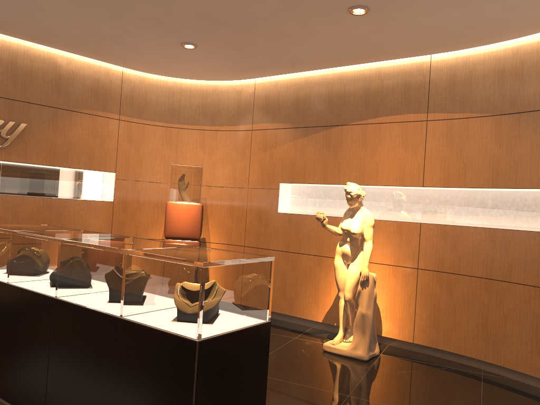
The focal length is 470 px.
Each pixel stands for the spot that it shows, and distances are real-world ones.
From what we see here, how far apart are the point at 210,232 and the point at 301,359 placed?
275 centimetres

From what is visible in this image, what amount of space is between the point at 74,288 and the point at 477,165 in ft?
13.2

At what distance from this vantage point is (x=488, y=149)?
4.81 metres

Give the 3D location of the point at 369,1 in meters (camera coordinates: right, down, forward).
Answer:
(0.85, -1.71, 3.98)

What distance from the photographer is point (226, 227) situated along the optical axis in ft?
22.4

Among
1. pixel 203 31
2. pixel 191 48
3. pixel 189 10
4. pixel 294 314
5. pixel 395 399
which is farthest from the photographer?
pixel 294 314

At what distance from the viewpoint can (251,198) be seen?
6.64 meters

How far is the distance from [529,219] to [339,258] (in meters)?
1.90

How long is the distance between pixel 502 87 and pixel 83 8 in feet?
13.9

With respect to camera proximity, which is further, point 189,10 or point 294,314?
point 294,314

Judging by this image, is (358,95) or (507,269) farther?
(358,95)

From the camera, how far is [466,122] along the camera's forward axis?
16.3 ft

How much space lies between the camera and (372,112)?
5.64m

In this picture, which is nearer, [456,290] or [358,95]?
[456,290]

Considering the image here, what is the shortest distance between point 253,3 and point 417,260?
10.5 feet

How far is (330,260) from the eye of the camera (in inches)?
231

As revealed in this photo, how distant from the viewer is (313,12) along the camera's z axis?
428 centimetres

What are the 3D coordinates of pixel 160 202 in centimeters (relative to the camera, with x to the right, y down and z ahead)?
(-162, 0, 688)

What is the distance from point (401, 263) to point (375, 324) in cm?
79

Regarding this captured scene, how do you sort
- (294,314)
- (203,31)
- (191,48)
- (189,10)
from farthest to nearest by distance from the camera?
1. (294,314)
2. (191,48)
3. (203,31)
4. (189,10)

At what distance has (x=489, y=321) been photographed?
4.70m

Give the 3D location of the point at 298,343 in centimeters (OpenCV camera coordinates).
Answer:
(32, 159, 527)

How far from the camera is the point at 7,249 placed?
3.33 metres
